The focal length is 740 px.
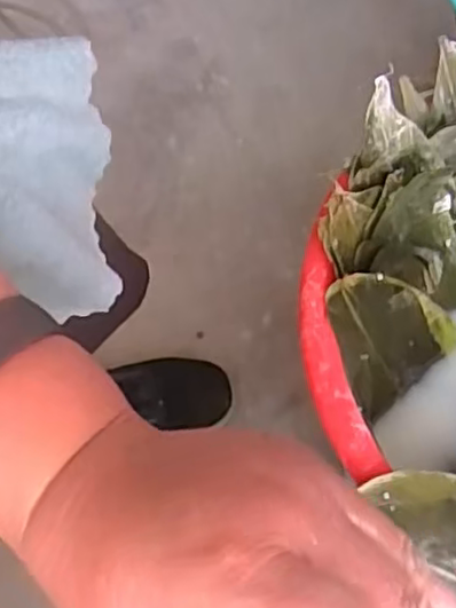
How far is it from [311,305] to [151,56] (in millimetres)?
695

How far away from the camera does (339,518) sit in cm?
23.2

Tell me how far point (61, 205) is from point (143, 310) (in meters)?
0.478

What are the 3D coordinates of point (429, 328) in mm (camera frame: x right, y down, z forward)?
(136, 15, 502)

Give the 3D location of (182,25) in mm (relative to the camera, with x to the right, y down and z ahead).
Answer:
(-69, -419, 1066)

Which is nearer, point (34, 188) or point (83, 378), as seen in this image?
point (83, 378)

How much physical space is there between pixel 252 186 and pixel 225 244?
0.292 feet

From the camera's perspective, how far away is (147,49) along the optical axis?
103.2 cm

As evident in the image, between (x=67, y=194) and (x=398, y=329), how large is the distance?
9.29 inches

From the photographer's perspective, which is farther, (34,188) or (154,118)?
(154,118)

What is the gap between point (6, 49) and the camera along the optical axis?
1.147ft

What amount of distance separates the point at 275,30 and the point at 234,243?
383 mm

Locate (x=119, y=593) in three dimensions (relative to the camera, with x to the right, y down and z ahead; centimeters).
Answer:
(-3.0, 8.0, 22.3)

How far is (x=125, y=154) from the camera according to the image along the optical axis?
956 mm

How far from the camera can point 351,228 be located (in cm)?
45.7

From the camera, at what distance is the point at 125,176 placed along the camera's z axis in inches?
36.59

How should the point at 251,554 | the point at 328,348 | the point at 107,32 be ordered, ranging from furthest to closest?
the point at 107,32 > the point at 328,348 > the point at 251,554

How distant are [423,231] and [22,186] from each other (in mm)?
286

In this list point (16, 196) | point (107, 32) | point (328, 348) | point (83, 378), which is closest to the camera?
point (83, 378)

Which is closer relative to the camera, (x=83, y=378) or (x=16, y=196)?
(x=83, y=378)

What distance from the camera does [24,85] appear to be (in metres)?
0.367

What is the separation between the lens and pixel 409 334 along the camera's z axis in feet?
1.632

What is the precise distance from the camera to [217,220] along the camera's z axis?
0.894 meters
